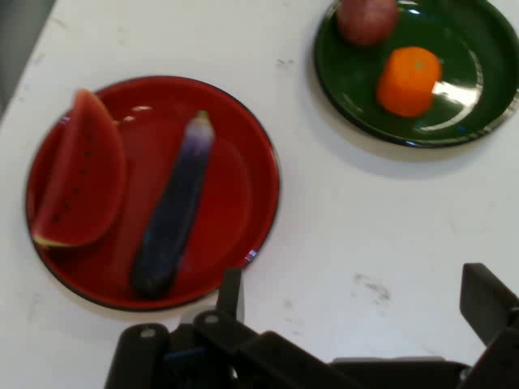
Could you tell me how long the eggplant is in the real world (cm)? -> 18
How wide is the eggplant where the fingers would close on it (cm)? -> 4
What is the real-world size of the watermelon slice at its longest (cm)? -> 14
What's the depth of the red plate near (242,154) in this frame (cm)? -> 50
